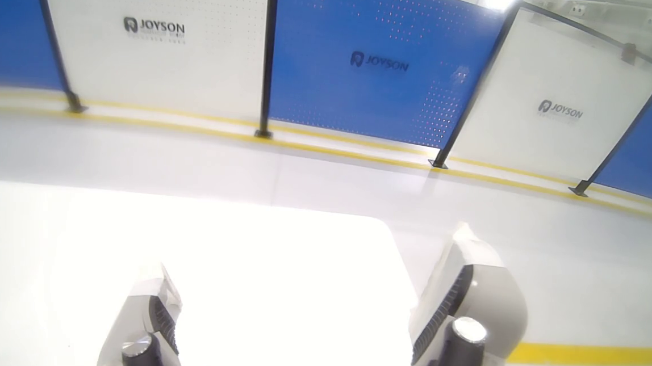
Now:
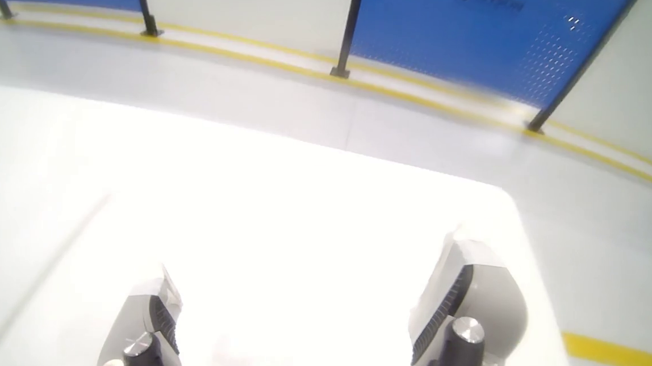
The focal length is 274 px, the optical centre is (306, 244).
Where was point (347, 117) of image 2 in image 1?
[273, 172]
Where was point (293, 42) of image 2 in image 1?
[216, 110]
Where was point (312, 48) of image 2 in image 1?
[234, 114]
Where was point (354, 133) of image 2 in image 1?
[280, 186]
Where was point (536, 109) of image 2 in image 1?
[436, 148]
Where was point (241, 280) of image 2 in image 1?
[94, 344]
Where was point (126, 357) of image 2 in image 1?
on the gripper
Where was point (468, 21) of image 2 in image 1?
[366, 83]
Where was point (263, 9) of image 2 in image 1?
[183, 84]
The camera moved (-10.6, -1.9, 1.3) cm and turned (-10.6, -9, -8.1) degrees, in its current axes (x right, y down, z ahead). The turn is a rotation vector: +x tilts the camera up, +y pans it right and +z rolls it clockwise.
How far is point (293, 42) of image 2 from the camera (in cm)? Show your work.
Match in image 1: (216, 110)
Lens distortion: too large to triangulate
Depth ≈ 185.1 cm
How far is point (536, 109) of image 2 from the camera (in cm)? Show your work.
Match in image 1: (436, 148)
Lens distortion: too large to triangulate
Depth ≈ 185.3 cm
